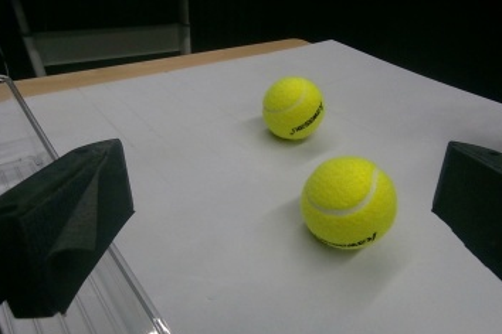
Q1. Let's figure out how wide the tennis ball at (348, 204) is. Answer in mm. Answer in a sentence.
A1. It's about 63 millimeters across.

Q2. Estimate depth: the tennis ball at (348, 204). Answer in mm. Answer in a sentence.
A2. I'd estimate 196 millimeters.

